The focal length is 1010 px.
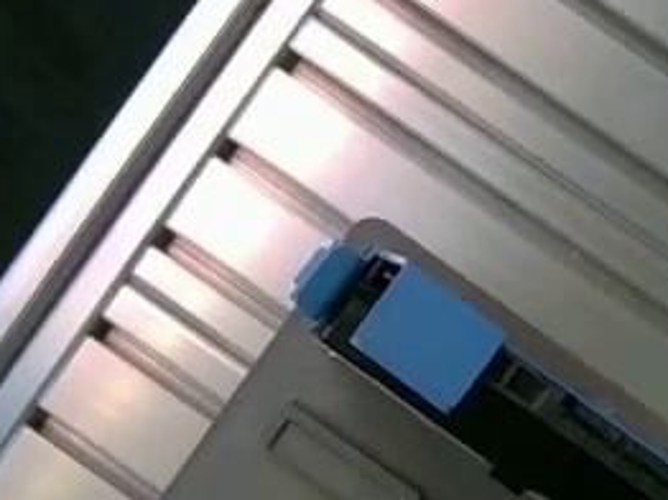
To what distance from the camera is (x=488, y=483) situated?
1.143 feet

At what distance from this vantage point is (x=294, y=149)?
37.6 centimetres

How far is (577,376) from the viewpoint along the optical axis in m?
0.35

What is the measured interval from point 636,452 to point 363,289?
68 millimetres

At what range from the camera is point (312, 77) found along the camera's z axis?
0.38 meters

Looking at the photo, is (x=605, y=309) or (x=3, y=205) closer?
(x=605, y=309)

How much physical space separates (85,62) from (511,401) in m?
1.13

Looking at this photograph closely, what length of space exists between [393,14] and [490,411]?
0.684 ft

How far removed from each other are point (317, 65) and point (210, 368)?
0.12m

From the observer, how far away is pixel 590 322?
1.174 ft

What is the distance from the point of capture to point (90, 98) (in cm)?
125.1

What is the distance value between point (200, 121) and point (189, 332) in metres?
0.08

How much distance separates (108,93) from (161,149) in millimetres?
898

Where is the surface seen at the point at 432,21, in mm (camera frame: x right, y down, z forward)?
(37, -84, 375)

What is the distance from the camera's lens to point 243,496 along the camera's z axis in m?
0.36

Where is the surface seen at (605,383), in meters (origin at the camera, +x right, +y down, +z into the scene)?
(0.098, 0.048, 0.354)

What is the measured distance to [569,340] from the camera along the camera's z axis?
358 mm

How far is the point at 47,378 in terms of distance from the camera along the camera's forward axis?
37.9 cm

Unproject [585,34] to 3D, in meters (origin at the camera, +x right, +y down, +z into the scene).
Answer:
(0.093, -0.079, 0.368)
